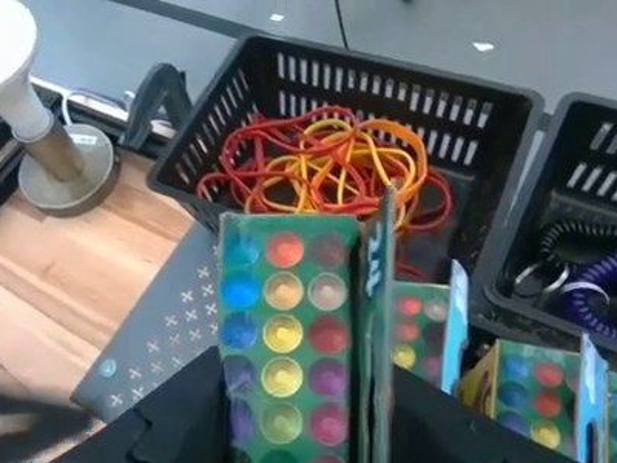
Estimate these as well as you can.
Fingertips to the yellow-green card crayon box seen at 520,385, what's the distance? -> Around 0.060 metres, I'd say.
